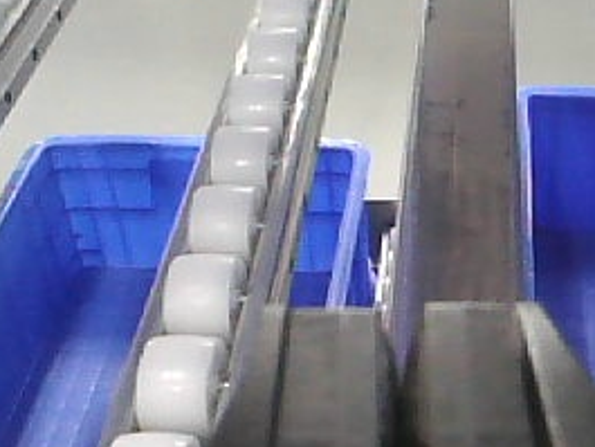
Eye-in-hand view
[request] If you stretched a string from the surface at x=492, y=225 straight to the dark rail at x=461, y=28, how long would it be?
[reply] Best guess: 14 cm.
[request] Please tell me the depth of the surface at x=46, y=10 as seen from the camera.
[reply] Its depth is about 60 cm.
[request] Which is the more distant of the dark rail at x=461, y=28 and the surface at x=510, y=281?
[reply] The more distant is the dark rail at x=461, y=28.
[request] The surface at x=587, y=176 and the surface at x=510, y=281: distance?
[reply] 79 cm
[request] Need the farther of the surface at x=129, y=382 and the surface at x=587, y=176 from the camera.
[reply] The surface at x=587, y=176 is the farther one.
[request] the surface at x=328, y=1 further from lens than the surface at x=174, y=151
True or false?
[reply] false
